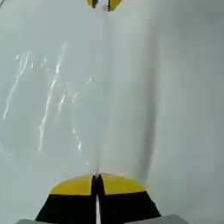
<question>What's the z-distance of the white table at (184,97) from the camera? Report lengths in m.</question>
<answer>Roughly 0.170 m</answer>
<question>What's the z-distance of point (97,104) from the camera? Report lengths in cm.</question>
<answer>Roughly 20.2 cm</answer>
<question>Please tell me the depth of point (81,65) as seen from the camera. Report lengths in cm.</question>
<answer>Roughly 22.7 cm</answer>
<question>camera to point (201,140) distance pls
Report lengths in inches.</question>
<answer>Roughly 6.1 in</answer>
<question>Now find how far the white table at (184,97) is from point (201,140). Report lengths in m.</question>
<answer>Roughly 0.044 m</answer>
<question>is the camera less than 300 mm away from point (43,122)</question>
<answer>Yep</answer>
